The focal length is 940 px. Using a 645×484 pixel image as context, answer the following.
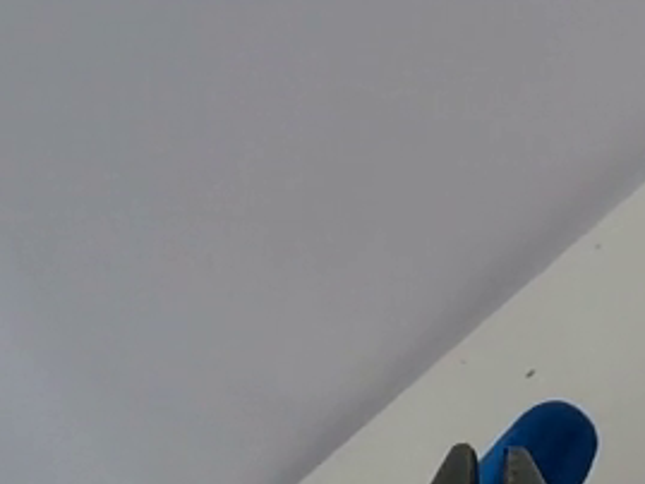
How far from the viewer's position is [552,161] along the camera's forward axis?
0.564m

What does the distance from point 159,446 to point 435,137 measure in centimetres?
32.8

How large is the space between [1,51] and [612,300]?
35.3 cm

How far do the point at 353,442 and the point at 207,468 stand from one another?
125 mm

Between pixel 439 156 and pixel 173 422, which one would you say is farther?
pixel 173 422

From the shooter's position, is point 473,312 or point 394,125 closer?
point 394,125

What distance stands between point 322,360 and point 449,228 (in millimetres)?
140

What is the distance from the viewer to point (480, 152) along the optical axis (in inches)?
22.19

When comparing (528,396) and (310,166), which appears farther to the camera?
(310,166)

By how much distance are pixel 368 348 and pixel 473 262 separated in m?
0.102

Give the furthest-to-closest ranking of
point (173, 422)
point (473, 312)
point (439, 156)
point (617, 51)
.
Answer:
point (173, 422)
point (473, 312)
point (439, 156)
point (617, 51)

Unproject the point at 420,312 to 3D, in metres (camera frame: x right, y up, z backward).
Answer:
(0.067, -0.048, -0.637)

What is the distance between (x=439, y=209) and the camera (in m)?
0.588

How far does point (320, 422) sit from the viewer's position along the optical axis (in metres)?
0.702

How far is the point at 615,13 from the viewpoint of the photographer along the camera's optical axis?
20.06 inches

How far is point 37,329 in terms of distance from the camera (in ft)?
2.157

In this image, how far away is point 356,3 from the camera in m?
0.517

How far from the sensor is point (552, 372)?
1.721ft

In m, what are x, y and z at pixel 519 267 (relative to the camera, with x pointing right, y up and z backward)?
(0.129, -0.016, -0.609)

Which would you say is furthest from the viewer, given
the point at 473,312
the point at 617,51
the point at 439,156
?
the point at 473,312

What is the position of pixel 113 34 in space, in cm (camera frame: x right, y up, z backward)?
(-10.6, 10.7, -53.5)

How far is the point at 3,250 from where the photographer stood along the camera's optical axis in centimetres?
62.1

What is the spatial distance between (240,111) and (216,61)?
0.031 m
